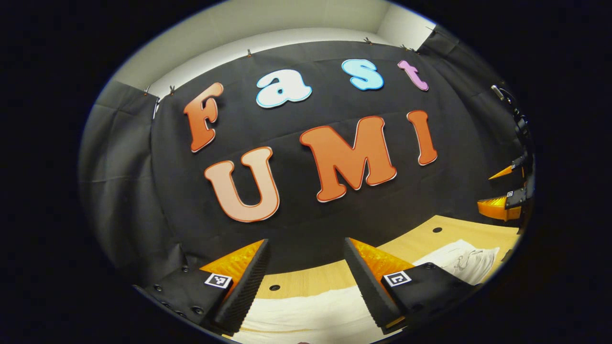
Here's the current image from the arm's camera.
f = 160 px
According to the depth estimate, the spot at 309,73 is 608 millimetres from the camera.
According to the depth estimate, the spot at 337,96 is 610 millimetres from the camera.
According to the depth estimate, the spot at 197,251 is 566 millimetres from the camera.
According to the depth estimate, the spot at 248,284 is 69 millimetres from the camera.
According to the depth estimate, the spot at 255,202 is 632 millimetres from the camera.
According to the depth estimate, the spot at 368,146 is 617 millimetres from the camera.
